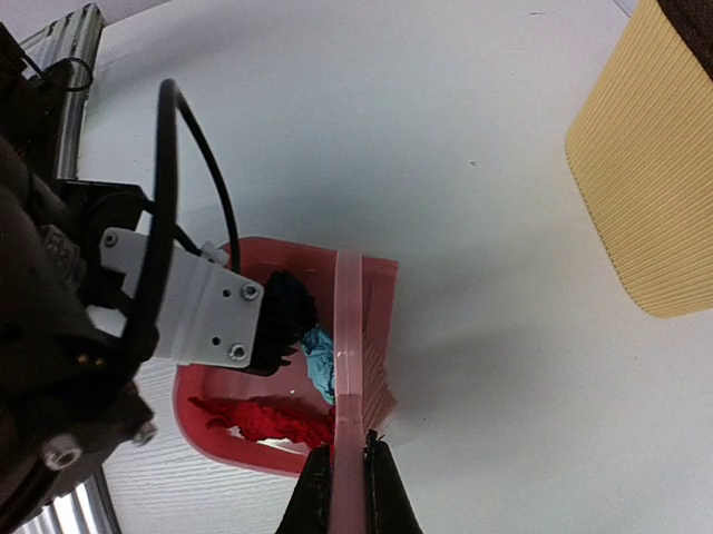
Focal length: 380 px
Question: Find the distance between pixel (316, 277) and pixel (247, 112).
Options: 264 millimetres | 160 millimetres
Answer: 160 millimetres

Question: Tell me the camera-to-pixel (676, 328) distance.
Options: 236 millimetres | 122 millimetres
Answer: 236 millimetres

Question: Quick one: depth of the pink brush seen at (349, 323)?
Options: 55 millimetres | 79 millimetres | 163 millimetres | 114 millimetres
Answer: 114 millimetres

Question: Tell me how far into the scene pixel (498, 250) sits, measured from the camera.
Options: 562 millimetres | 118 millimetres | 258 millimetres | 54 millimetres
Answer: 258 millimetres

